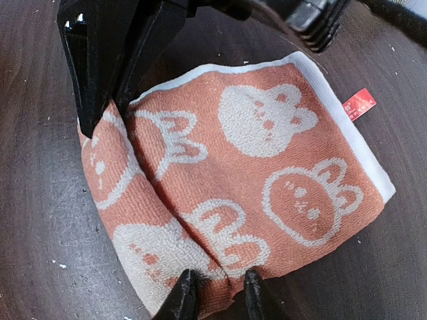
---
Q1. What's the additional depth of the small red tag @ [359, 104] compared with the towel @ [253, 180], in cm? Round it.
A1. Roughly 4 centimetres.

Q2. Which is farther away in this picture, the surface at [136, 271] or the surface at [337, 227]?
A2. The surface at [337, 227].

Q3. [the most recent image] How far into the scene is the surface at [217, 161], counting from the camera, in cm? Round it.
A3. Roughly 12 centimetres.

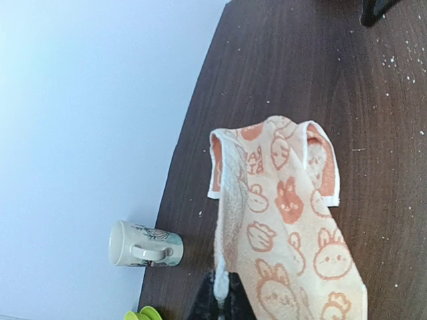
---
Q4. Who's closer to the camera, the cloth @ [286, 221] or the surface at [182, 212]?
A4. The cloth @ [286, 221].

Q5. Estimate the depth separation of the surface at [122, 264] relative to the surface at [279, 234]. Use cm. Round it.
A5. Roughly 9 centimetres.

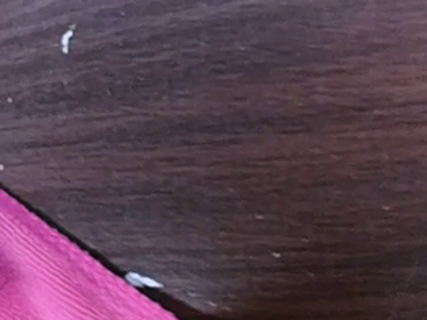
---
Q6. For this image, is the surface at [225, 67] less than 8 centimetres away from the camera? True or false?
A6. False.

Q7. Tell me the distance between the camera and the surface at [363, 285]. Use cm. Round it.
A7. Roughly 10 centimetres.

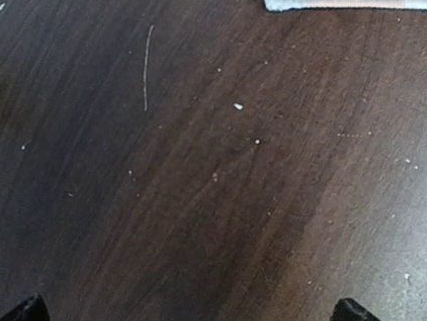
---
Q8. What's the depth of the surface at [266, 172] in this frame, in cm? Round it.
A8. Roughly 17 centimetres.

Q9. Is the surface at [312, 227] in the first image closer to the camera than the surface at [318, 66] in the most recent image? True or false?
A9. True.

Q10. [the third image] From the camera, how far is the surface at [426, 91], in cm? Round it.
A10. Roughly 10 centimetres.

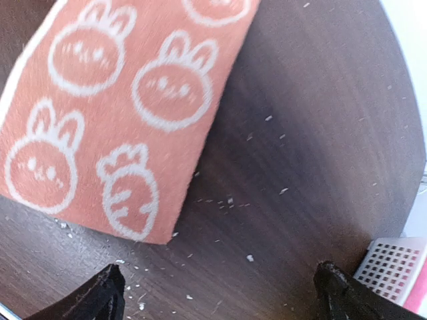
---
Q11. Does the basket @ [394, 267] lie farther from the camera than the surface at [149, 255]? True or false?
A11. True.

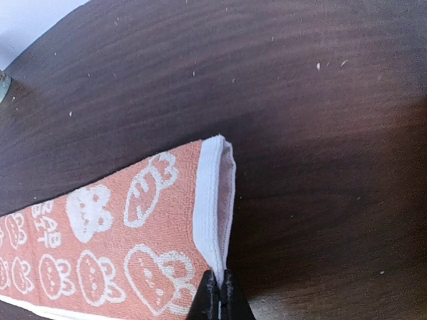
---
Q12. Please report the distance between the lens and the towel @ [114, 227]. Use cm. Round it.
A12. Roughly 16 centimetres.

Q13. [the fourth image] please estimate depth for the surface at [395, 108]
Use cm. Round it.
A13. Roughly 16 centimetres.

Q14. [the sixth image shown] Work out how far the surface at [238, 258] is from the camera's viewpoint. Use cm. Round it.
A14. Roughly 14 centimetres.

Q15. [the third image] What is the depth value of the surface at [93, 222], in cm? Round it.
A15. Roughly 11 centimetres.

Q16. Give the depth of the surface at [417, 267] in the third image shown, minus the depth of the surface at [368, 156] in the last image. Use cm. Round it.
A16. -4 centimetres.

